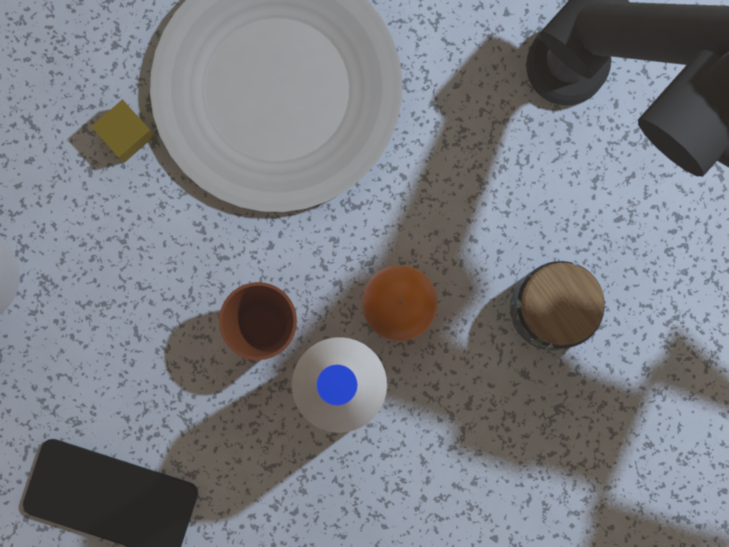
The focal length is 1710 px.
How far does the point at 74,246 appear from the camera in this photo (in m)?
1.557

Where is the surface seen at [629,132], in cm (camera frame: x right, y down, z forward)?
(24.3, -13.0, 156.4)

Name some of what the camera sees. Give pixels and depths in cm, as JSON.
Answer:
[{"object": "cube", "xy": [123, 131], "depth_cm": 152.6}, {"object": "cup", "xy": [258, 320], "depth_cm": 154.9}]

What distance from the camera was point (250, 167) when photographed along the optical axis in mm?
1554

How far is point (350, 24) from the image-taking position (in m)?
1.558

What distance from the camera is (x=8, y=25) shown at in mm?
1571

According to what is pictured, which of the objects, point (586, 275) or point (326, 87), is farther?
point (326, 87)

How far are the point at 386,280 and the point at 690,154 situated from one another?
0.454 metres

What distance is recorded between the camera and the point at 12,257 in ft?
5.045

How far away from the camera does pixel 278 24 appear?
1567 mm

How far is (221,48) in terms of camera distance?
156.5 cm

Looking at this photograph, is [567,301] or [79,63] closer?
[567,301]

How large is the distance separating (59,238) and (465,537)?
459 millimetres

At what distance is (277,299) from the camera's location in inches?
59.53

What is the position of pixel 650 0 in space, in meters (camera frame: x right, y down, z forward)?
(0.263, -0.252, 1.572)

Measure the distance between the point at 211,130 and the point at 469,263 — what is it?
0.869ft

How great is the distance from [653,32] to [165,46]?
0.505 meters
